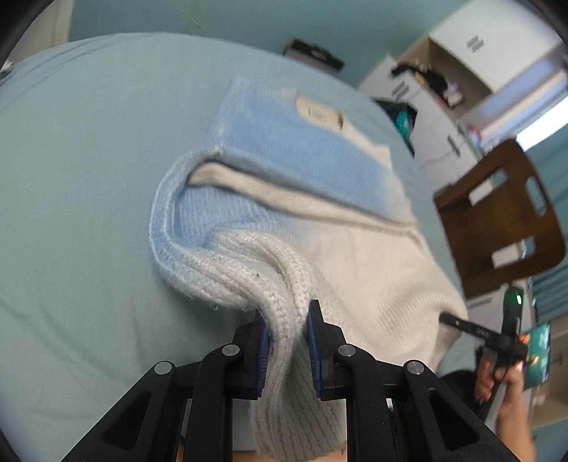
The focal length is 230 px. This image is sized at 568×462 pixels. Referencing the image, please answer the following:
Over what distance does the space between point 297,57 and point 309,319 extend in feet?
5.84

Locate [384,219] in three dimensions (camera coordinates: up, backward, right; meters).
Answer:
(0.026, -0.433, 0.203)

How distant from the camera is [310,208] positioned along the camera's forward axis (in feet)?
1.17

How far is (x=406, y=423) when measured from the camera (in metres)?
0.04

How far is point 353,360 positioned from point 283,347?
0.119 ft

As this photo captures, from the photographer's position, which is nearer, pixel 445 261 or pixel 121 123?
pixel 121 123

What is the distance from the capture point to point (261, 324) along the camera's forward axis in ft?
0.31

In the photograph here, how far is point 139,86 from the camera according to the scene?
1.014 ft

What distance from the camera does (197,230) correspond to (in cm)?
24.7

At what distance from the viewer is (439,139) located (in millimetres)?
1195

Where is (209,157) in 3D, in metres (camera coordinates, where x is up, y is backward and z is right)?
(0.098, -0.282, -0.098)

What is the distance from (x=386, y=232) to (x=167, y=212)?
0.39 metres

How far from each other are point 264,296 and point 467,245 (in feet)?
2.94

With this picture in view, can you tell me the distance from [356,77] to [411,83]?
0.58 metres

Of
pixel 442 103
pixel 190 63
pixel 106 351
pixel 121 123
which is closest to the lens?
pixel 106 351

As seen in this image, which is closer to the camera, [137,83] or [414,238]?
[137,83]

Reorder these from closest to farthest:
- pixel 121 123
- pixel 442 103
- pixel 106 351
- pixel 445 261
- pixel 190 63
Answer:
pixel 106 351 → pixel 121 123 → pixel 190 63 → pixel 445 261 → pixel 442 103

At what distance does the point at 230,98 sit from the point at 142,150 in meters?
0.23

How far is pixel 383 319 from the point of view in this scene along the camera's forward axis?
0.31 meters

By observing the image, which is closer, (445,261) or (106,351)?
(106,351)

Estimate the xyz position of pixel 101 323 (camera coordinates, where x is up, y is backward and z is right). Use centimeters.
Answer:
(-9.1, -16.7, -19.0)

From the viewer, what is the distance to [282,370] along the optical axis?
0.09 m

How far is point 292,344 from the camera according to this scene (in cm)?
9.5
